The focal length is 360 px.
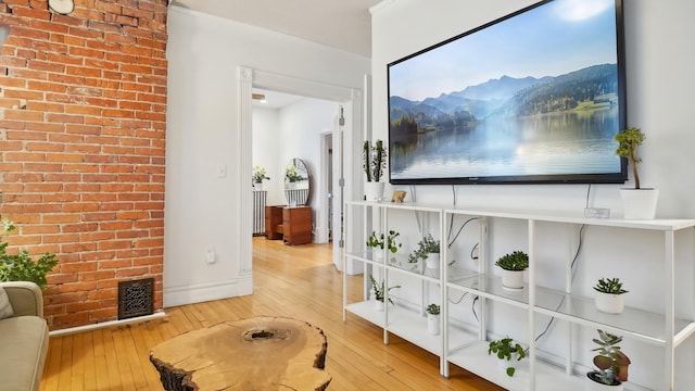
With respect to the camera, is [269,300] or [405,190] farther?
[269,300]

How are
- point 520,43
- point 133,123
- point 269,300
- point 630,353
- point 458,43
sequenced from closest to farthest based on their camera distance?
point 630,353, point 520,43, point 458,43, point 133,123, point 269,300

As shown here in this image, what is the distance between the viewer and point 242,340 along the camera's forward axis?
4.74ft

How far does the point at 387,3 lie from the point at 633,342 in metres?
2.72

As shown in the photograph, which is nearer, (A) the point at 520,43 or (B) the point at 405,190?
(A) the point at 520,43

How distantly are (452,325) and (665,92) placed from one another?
1688 mm

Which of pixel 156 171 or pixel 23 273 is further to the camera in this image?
pixel 156 171

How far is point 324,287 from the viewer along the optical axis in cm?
375

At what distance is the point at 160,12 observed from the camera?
2.89 m

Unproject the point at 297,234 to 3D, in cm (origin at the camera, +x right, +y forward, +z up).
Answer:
(-90, 651, -69)

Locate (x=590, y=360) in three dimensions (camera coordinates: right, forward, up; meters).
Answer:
(1.16, 1.75, -0.79)

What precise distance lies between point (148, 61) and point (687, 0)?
325 cm

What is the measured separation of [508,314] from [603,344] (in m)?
0.62

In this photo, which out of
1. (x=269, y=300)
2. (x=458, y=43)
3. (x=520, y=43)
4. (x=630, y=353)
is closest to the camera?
(x=630, y=353)

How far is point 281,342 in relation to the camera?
142 centimetres

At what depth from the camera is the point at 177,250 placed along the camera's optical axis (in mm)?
3180

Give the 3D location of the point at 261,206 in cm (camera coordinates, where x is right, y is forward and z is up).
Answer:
(-180, 759, -24)

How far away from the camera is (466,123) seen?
224cm

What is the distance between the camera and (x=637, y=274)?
1579 millimetres

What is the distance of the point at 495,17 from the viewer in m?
2.14

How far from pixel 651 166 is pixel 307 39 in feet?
10.7

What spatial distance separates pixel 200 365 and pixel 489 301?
5.47 ft

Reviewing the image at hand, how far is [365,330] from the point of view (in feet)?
8.63
